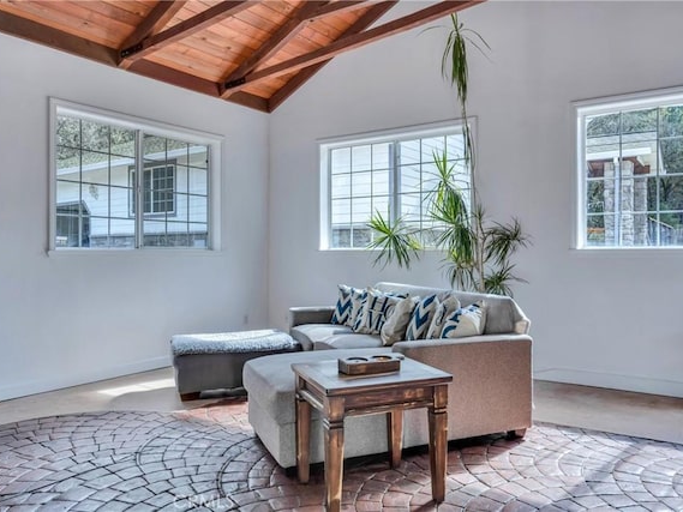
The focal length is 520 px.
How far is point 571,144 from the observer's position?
4.33 m

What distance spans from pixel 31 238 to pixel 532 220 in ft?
13.5

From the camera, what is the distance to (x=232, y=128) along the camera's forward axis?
575 centimetres

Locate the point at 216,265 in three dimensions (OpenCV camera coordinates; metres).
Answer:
(-1.34, 0.10, 5.58)

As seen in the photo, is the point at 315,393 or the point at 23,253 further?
the point at 23,253

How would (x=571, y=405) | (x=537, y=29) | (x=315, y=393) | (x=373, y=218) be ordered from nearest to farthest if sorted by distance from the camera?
(x=315, y=393), (x=571, y=405), (x=537, y=29), (x=373, y=218)

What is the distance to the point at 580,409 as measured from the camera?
3.62 meters

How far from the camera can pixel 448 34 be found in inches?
195

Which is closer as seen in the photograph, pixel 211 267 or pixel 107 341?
pixel 107 341

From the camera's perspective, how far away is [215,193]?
5.64 meters

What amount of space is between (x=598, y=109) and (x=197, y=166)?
389cm

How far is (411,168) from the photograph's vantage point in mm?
5325

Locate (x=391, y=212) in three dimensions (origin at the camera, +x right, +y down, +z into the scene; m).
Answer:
(0.53, -0.45, 5.41)

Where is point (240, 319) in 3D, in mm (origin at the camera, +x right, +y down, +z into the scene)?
(-1138, 719, 5860)

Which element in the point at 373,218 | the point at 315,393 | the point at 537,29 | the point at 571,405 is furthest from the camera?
the point at 373,218

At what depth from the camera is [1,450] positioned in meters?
2.87

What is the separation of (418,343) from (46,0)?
3731mm

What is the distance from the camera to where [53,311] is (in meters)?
4.23

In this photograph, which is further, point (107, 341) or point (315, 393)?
point (107, 341)

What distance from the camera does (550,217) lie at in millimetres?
4438

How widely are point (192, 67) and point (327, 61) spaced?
4.79ft

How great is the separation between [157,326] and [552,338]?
11.9 ft

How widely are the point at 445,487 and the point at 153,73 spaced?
4.42 metres
